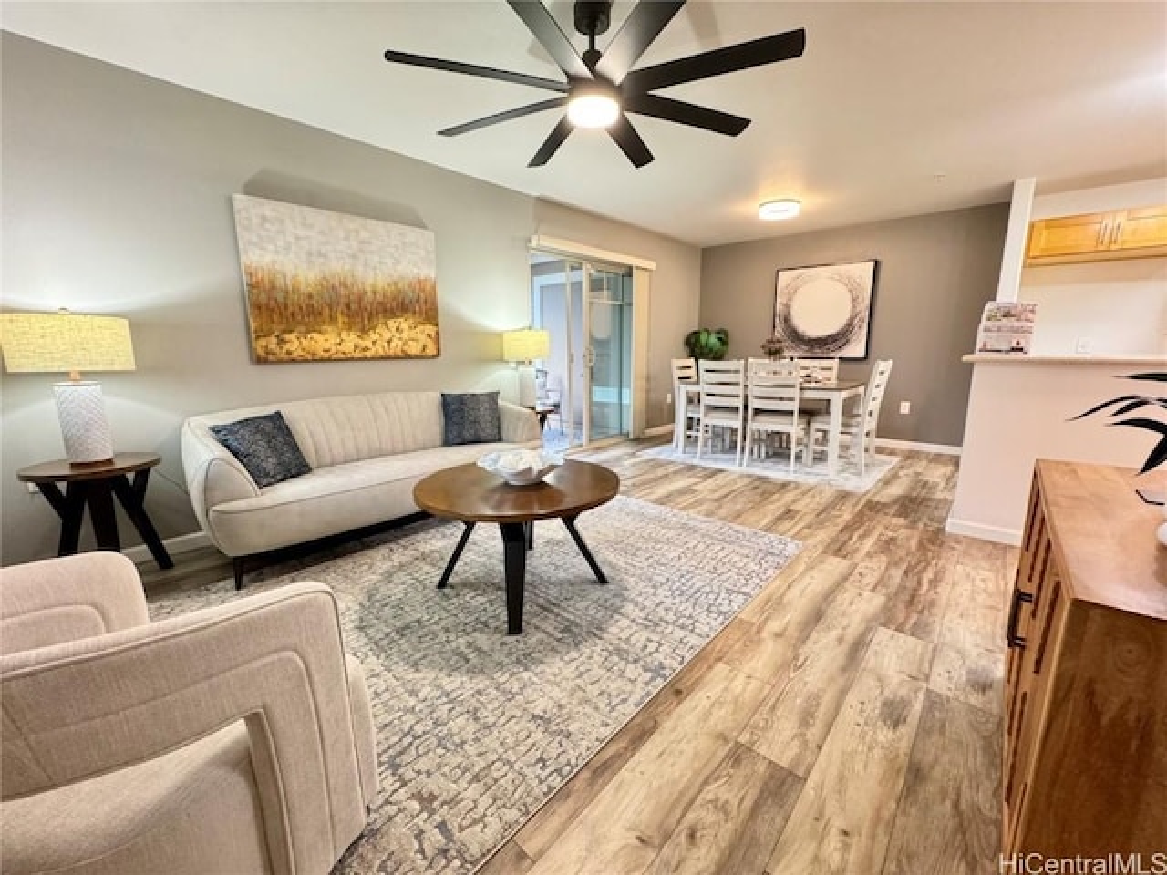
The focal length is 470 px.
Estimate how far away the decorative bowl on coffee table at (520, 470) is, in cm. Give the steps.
Edge pixels: (477, 463), (563, 463)
Real span: about 38.2 cm
Span in pixels = 563 - 477 = 86 px
Distance from the camera = focal length * real span / span in pixels = 470 * 38.2 / 86 = 208.8 cm
